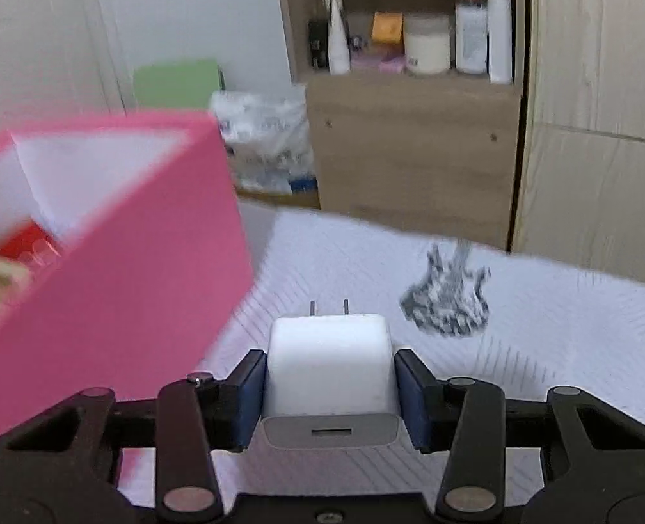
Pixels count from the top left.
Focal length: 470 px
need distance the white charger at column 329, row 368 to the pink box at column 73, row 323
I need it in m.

0.096

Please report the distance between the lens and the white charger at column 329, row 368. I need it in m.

0.128

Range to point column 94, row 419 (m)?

0.077

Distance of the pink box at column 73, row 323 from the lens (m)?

0.155

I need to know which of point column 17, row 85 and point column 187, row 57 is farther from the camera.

point column 187, row 57

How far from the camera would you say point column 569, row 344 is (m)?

0.226

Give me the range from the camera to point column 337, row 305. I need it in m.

0.274

